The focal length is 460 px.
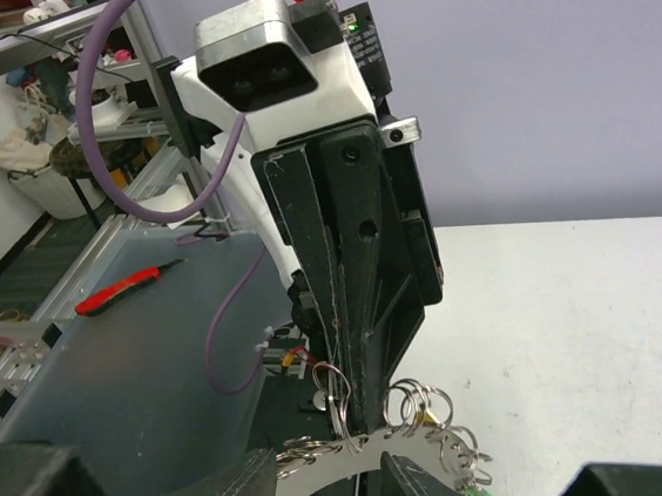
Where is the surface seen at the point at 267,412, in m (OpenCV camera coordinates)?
(-0.075, 0.193, 0.536)

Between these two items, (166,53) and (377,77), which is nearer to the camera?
(377,77)

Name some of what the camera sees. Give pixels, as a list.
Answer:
- green-headed key (478, 493)

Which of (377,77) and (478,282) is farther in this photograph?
(478,282)

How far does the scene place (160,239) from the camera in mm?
835

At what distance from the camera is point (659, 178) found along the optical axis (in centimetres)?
70.0

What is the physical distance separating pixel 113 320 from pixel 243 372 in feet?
0.813

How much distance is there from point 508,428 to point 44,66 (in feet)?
7.636

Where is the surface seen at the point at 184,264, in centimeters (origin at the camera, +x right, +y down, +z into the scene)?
(-24.4, 2.8, 76.9)

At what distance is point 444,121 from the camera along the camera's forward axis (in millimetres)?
693

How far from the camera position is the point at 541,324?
570 millimetres

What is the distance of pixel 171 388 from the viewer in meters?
0.587

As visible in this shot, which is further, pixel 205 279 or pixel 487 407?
pixel 205 279

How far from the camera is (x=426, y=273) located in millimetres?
220

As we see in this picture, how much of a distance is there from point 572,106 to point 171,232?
681 millimetres

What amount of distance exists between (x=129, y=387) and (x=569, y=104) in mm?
714

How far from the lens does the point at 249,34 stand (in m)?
0.166

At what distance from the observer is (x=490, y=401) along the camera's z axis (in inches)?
19.98
